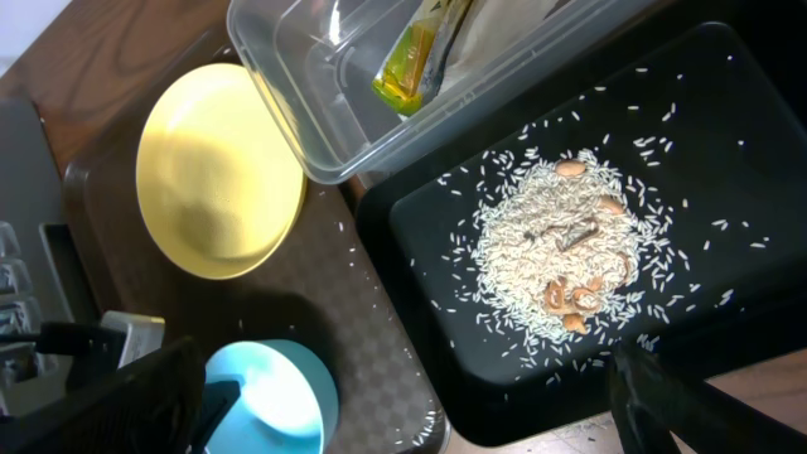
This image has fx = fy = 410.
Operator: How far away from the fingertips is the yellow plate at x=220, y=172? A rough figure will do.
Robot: 33 cm
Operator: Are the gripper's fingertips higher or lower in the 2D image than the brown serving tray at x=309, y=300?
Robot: lower
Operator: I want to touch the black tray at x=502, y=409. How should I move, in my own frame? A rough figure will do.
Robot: right 7 cm, down 16 cm, forward 13 cm
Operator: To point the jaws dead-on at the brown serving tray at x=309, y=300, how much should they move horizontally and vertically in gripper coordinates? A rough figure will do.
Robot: left 8 cm, down 13 cm
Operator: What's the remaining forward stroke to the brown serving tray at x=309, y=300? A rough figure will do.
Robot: 21 cm
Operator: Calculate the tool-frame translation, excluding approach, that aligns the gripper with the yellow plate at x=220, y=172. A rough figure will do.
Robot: left 17 cm, down 4 cm
